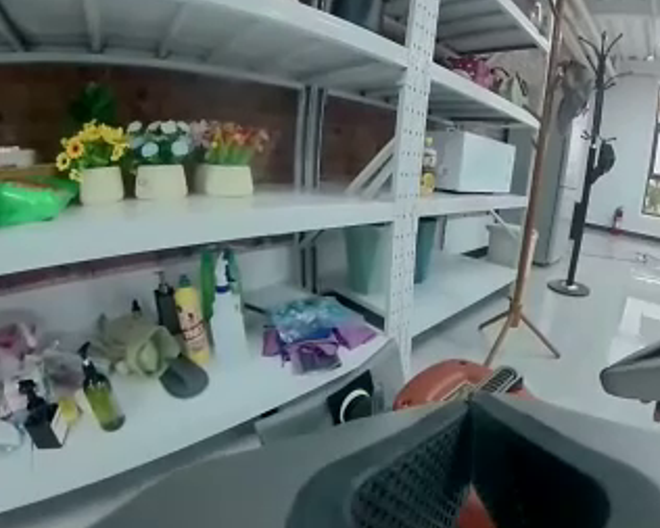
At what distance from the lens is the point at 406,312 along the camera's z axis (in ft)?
3.354

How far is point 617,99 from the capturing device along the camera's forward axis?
10.192ft

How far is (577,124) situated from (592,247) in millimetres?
1753

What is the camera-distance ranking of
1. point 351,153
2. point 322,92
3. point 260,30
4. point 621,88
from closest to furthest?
1. point 260,30
2. point 322,92
3. point 351,153
4. point 621,88

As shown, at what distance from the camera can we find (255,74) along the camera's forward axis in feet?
3.658

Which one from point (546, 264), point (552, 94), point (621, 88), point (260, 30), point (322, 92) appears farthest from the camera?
point (621, 88)

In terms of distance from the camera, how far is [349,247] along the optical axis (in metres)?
1.300

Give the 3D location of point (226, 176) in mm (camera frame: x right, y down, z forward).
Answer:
(-275, -220, 856)

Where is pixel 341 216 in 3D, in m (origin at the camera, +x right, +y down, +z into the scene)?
(0.025, -0.116, 0.787)

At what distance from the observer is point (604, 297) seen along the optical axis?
58.99 inches

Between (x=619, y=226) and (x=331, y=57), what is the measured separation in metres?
5.182

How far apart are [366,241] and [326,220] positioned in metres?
0.486

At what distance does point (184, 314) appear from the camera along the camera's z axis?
0.860 meters

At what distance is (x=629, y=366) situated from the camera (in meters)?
0.169

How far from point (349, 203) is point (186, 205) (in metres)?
0.378

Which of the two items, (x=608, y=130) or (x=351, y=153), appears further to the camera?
(x=608, y=130)

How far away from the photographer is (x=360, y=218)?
0.821 m

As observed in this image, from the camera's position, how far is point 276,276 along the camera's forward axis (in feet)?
4.742

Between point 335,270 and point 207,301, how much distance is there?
0.678 metres

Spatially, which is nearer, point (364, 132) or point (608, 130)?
point (364, 132)

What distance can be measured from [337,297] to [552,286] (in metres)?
1.398

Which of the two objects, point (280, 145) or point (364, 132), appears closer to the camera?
point (280, 145)

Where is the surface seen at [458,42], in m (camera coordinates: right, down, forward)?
(0.604, -1.241, 1.423)
